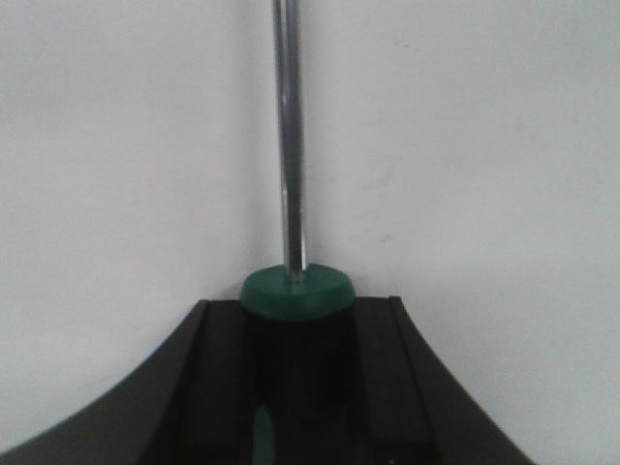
Operator: Looking at this photo, what's the depth of the spot at pixel (41,296) (cm)? Number only.
Robot: 12.5
Operator: Tell me the distance between the spot at pixel (140,399) and the spot at pixel (270,113). I need it in cm. Number only.
Robot: 7.3
Operator: Find the depth of the spot at pixel (400,220). I need it in cm. Number only.
Robot: 13.0
Operator: What's the depth to the spot at pixel (391,219) (cm)? Number only.
Robot: 12.9
Operator: Tell me how far into the scene the spot at pixel (270,113) sits, measured from the camera. I need it in cm. Number only.
Robot: 12.0
Operator: Straight-line distance, the spot at pixel (391,219) to the spot at pixel (41,296) (cm)? Number only.
Robot: 9.4
Operator: How far is the spot at pixel (602,276) from where the picture was taken (cm)? Number only.
Robot: 13.4
Operator: What distance is the spot at pixel (399,304) from the camera at (cm)? Number only.
Robot: 10.7
